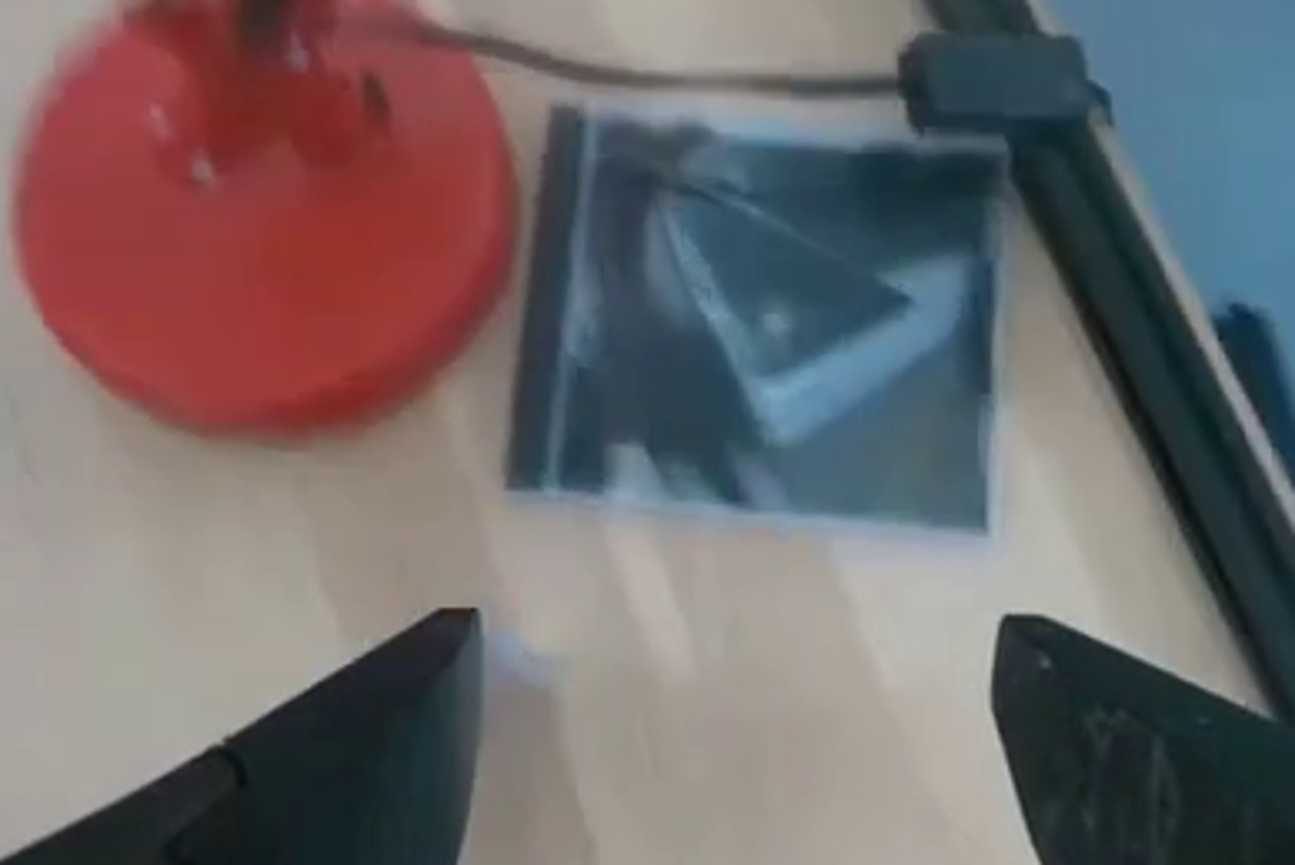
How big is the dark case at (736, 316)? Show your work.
Actual span ≈ 14.1 cm
Opposite edges: (530, 299), (992, 338)
Span in pixels = sqrt((992 - 530)^2 + (338 - 299)^2) = 464 px
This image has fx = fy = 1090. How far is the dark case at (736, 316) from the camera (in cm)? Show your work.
Distance from the camera = focal length * actual span / span in pixels = 1090 * 14.1 / 464 = 33.1 cm
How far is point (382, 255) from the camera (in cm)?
31.1
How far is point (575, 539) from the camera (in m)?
0.318
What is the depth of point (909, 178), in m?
0.337
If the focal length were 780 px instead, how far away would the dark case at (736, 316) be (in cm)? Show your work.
Distance from the camera = focal length * actual span / span in pixels = 780 * 14.1 / 464 = 23.7 cm
